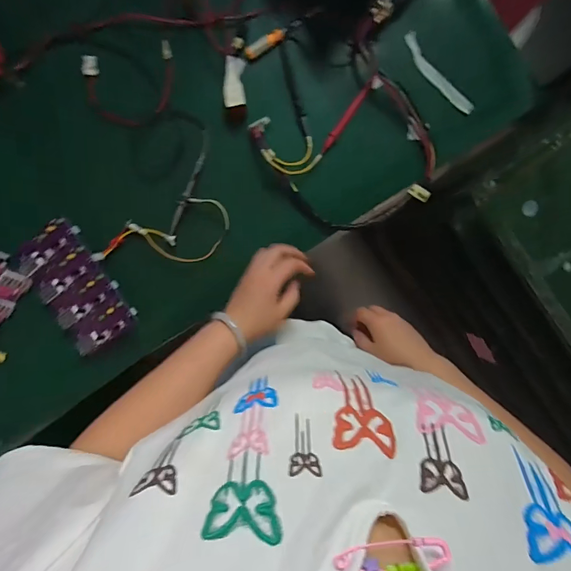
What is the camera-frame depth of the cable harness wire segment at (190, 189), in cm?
58.0
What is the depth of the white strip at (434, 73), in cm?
55.3
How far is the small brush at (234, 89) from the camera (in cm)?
54.2
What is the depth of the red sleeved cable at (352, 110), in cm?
55.0
